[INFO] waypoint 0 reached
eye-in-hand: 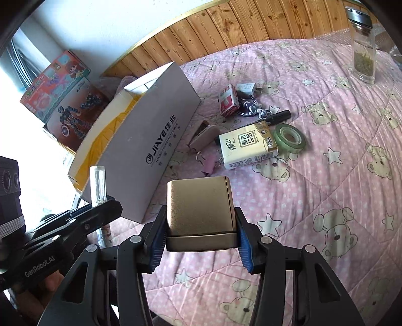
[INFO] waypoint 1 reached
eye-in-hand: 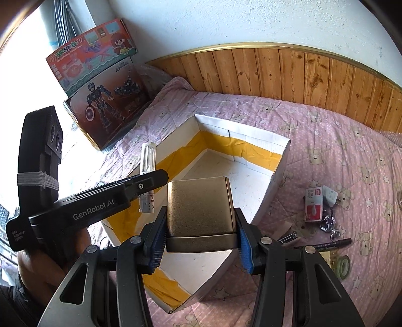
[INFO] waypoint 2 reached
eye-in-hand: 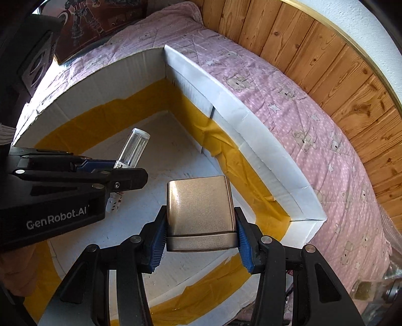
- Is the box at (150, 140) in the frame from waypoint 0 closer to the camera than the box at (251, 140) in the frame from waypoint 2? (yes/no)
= no
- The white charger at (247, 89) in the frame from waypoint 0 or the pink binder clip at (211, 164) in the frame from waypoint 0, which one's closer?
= pink binder clip
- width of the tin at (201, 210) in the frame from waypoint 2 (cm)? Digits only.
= 4.5
